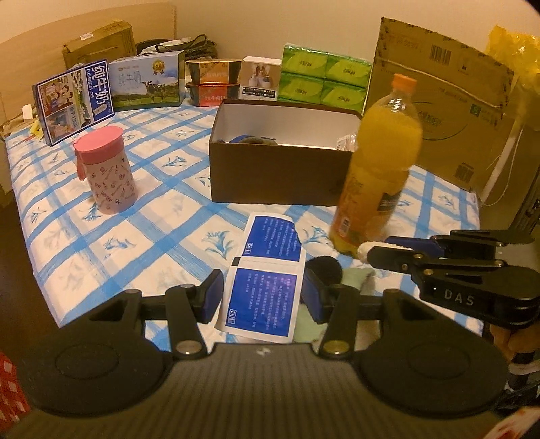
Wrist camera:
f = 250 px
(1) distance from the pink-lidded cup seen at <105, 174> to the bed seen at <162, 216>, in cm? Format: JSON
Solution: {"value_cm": 12.4}
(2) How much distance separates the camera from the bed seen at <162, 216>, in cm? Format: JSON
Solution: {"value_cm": 40.7}
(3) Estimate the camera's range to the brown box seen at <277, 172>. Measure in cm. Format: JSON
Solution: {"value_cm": 40.8}
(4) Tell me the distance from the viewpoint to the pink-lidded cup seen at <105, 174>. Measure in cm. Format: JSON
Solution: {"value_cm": 35.3}
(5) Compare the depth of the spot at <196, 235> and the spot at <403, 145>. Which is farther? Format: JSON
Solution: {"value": "spot at <196, 235>"}
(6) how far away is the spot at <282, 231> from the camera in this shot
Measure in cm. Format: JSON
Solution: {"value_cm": 17.5}
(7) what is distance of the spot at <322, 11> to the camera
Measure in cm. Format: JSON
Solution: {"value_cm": 94.4}
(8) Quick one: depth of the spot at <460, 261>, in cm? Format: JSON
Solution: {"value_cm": 12.3}
